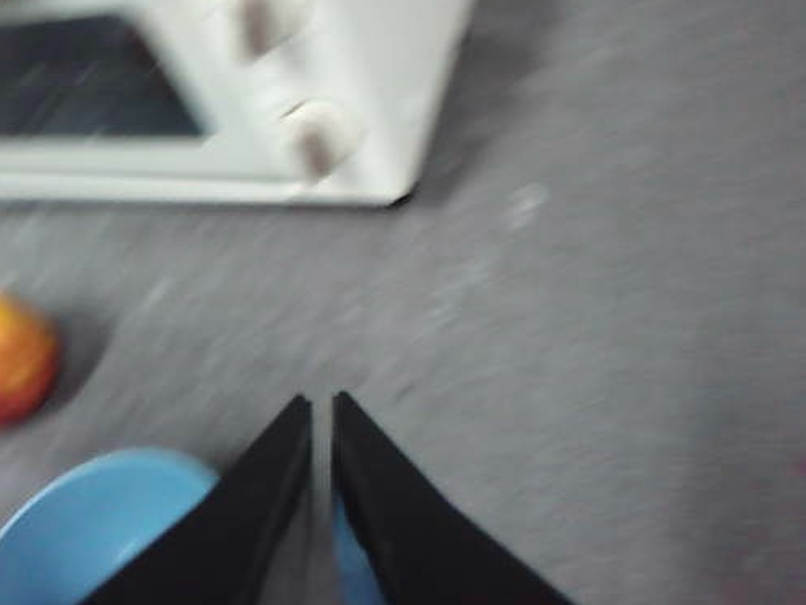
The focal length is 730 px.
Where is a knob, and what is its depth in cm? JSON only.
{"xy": [322, 140], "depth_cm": 34.8}
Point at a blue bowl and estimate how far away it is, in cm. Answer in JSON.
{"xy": [104, 509], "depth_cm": 31.4}
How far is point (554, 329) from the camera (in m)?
0.338
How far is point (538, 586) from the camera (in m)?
0.070
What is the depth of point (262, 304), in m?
0.402
